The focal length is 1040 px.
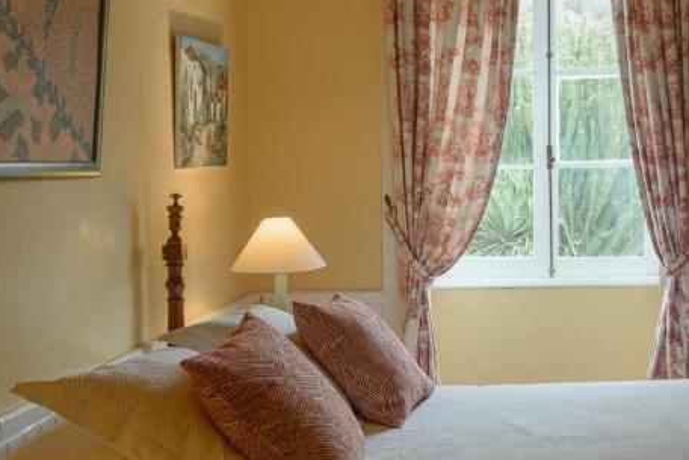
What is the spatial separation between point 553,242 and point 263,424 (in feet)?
10.2

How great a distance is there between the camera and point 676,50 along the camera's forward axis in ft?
16.4

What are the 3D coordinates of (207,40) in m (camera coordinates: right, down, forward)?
(-0.60, -0.85, 4.81)

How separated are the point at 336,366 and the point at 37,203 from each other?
105 cm

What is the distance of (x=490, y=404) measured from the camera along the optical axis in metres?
3.73

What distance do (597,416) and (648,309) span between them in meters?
2.00

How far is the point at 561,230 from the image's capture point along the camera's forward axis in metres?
5.50

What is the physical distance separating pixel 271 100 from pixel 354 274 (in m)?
1.00

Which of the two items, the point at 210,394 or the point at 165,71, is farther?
the point at 165,71

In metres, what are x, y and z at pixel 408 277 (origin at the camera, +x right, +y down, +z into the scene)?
(0.33, 0.24, 5.29)

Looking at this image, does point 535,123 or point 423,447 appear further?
point 535,123

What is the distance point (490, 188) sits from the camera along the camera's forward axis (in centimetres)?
521

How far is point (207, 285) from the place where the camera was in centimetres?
482

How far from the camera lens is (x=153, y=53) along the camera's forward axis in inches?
164

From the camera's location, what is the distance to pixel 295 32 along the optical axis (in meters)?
5.45

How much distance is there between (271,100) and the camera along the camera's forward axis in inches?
216

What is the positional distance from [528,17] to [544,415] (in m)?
2.64

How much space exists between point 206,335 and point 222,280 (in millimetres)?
1568

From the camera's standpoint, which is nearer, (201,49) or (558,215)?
(201,49)

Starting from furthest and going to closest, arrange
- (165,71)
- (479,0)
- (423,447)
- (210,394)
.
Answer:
1. (479,0)
2. (165,71)
3. (423,447)
4. (210,394)

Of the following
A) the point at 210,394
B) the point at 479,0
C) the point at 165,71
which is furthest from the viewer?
the point at 479,0

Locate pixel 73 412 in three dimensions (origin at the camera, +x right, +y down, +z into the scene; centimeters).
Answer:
(-64, 44, 265)

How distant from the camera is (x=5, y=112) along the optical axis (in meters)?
2.95
